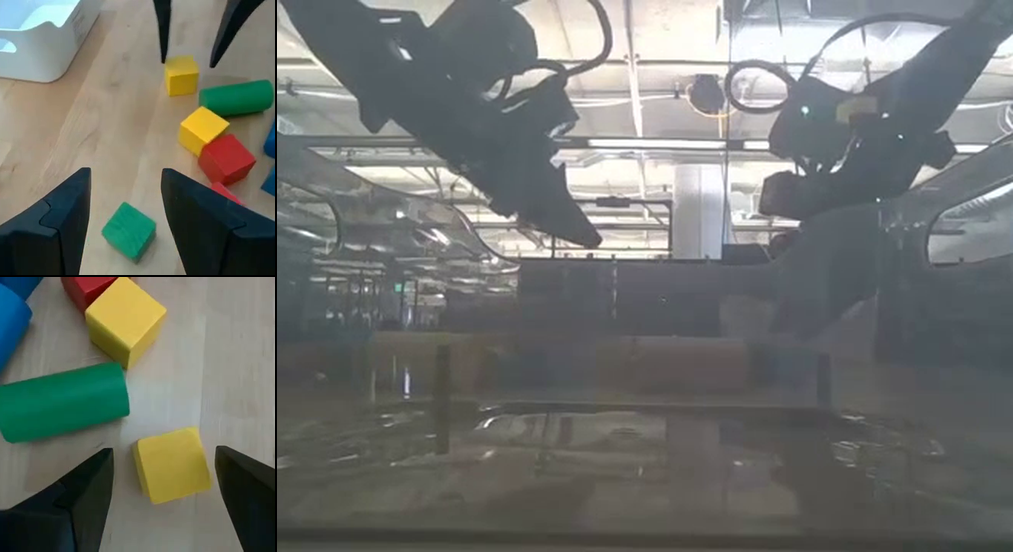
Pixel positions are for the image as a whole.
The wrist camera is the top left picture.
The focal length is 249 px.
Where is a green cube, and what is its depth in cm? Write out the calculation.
Pixel: (128, 229)
Edge pixels: (117, 250), (143, 213)
Apparent span = √((143 - 117)² + (250 - 213)²) = 45 px
Physical span ≈ 3.1 cm
Depth = focal length · physical span / apparent span = 249 · 3.1 / 45 = 17.2 cm
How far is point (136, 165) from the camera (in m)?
0.236
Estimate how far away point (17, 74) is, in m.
0.323
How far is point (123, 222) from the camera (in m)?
0.179
